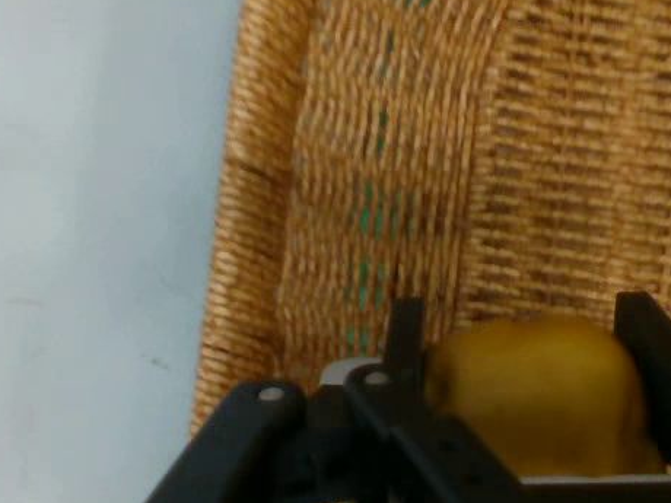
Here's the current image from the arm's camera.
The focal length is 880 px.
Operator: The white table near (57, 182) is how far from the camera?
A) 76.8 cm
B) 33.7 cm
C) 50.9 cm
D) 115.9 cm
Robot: B)
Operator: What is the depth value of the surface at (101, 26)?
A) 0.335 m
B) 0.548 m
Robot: A)
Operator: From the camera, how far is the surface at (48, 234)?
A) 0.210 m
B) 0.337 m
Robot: B)
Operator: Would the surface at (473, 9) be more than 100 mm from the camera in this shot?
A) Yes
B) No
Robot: A)
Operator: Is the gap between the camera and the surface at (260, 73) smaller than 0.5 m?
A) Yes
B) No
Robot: A)
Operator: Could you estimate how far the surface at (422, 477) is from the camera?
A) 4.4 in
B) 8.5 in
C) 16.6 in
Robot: A)
